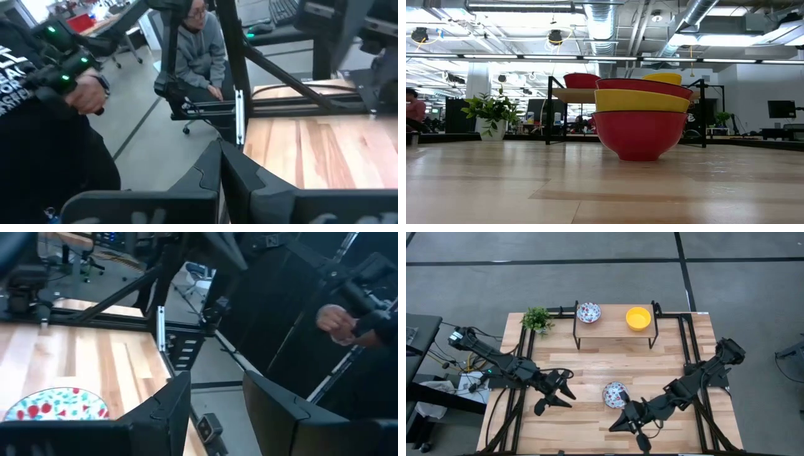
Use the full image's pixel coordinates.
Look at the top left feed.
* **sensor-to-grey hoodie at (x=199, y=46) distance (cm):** 109.0
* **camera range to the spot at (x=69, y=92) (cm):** 40.1
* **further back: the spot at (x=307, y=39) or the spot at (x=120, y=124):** spot at (x=120, y=124)
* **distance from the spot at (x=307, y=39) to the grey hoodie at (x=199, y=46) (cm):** 52.9
